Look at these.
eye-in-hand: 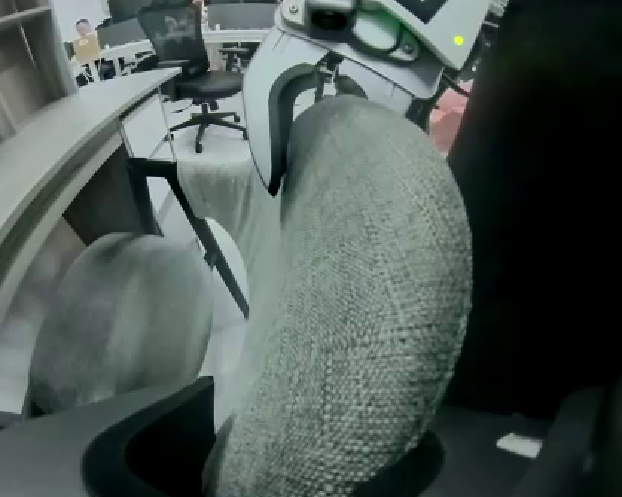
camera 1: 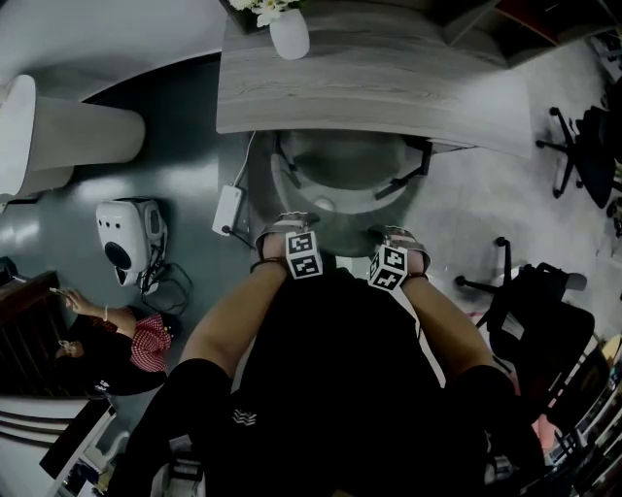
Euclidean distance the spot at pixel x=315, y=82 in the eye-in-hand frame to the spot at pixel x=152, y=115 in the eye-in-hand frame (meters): 0.57
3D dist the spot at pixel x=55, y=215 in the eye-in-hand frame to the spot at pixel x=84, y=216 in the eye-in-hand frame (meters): 0.44
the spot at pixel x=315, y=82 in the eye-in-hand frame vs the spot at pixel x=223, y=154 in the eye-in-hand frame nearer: spot at pixel x=315, y=82 in the eye-in-hand frame
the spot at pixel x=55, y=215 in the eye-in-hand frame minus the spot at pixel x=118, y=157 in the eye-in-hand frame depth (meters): -0.18
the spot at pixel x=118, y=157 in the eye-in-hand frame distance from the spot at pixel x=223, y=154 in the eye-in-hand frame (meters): 1.27
